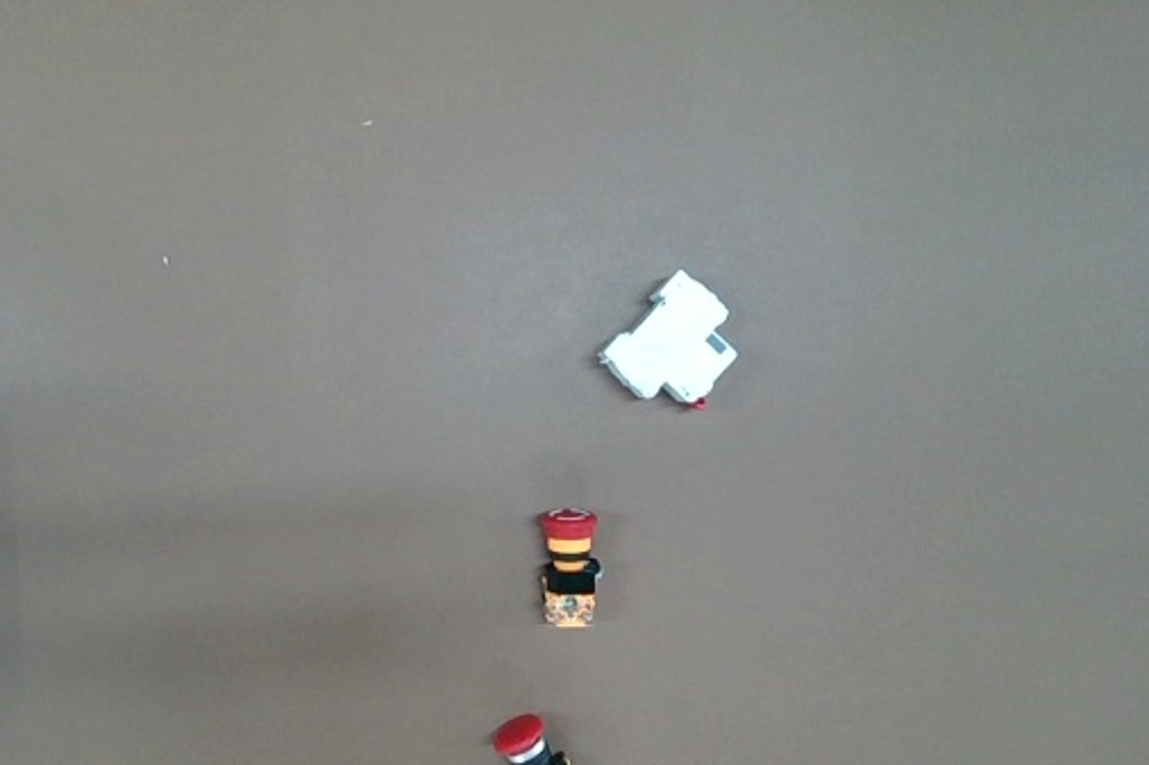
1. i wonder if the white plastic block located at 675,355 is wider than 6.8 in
no
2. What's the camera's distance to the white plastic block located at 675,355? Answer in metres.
Maybe 0.574 m.
